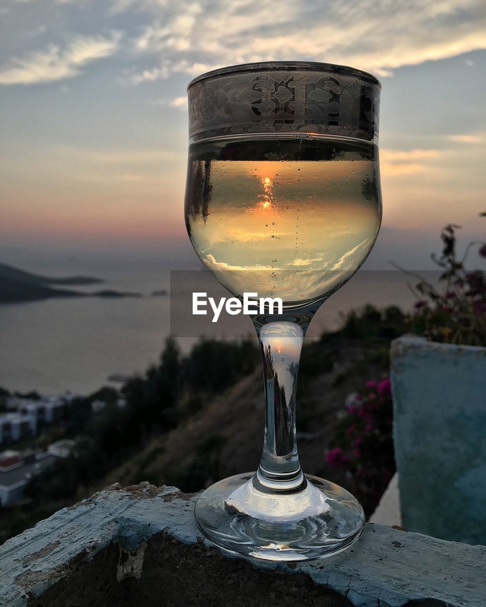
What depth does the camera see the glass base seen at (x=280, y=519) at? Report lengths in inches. 11.7 in
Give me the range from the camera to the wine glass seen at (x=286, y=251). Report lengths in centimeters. 27.5 cm
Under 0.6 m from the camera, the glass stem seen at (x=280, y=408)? yes
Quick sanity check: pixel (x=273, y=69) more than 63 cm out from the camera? no
